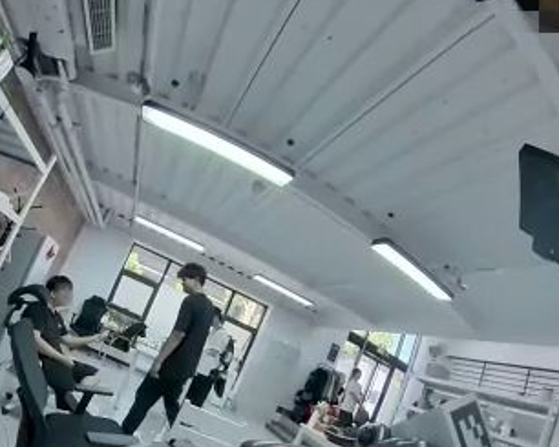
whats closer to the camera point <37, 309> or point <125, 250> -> It's point <37, 309>.
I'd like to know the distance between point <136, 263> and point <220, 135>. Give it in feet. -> About 10.3 ft.
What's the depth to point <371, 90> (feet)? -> 6.7 ft, roughly.
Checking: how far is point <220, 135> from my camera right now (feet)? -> Its depth is about 6.5 ft.
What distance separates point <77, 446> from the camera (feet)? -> Approximately 2.4 ft.
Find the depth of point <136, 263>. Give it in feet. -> Roughly 13.6 ft from the viewpoint.
